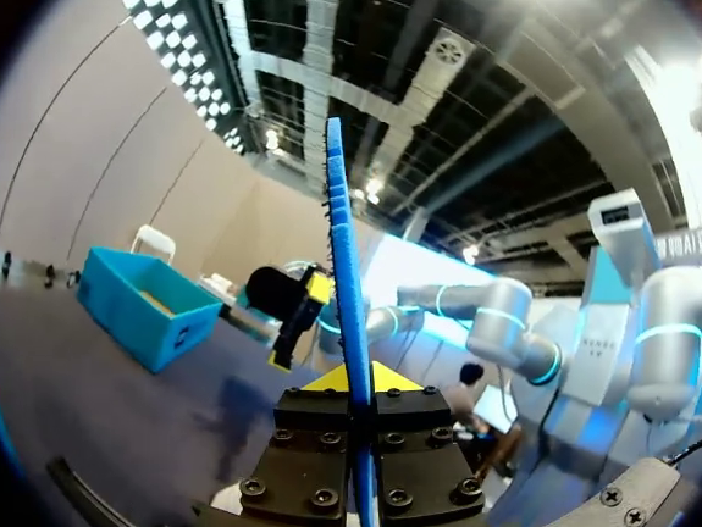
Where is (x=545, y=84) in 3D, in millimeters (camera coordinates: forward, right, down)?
(2169, 2685, -2542)

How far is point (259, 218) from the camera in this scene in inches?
103.75

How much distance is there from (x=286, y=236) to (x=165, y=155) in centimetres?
148.6

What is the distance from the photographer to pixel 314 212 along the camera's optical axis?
262.5cm

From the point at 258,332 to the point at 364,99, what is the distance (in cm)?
486.2

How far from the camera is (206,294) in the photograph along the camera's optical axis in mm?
749

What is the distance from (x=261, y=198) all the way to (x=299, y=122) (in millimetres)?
4738

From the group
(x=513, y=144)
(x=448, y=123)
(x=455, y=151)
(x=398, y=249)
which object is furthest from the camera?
(x=455, y=151)

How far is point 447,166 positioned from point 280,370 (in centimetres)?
565.9

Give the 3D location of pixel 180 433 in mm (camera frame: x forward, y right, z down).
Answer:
(289, -290, 282)

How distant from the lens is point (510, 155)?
13.121ft

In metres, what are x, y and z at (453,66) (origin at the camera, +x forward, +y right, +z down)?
(3.036, 1.616, -3.215)

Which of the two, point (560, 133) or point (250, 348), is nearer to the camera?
point (250, 348)

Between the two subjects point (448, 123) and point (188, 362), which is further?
point (448, 123)

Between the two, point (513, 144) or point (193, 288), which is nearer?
point (193, 288)

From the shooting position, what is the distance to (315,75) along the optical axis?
4422 mm

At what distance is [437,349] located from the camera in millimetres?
2116

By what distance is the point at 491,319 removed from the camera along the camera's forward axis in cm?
47.5

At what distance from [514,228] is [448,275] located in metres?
5.09

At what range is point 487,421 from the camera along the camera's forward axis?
1939mm

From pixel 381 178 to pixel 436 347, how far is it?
5431mm

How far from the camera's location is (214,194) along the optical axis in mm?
2418

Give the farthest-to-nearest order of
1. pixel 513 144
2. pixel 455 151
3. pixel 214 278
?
pixel 455 151 → pixel 513 144 → pixel 214 278
